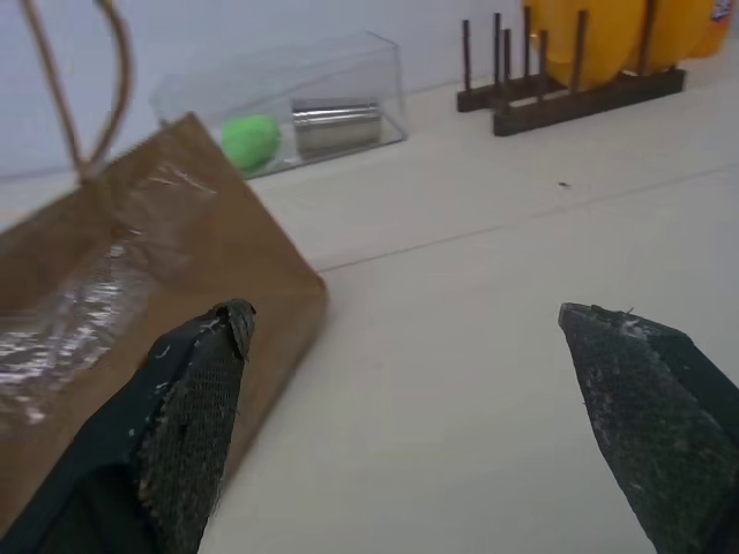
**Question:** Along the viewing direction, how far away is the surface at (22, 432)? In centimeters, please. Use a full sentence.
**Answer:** As far as I can tell, the surface at (22, 432) is 15.7cm from the camera.

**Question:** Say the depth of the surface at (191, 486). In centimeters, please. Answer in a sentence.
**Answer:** The camera's distance to the surface at (191, 486) comes out to 7.0cm.

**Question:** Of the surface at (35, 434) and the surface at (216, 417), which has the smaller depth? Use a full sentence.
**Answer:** From the camera's viewpoint, the closer of the surface at (35, 434) and the surface at (216, 417) is the surface at (216, 417).

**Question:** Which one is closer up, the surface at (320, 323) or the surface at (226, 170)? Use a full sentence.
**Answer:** The surface at (320, 323) and the surface at (226, 170) differ in depth, and the closer of them is the surface at (226, 170).

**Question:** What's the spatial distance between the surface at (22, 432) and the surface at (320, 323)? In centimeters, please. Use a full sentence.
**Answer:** A straight line from the surface at (22, 432) to the surface at (320, 323) would be 14.9cm long.

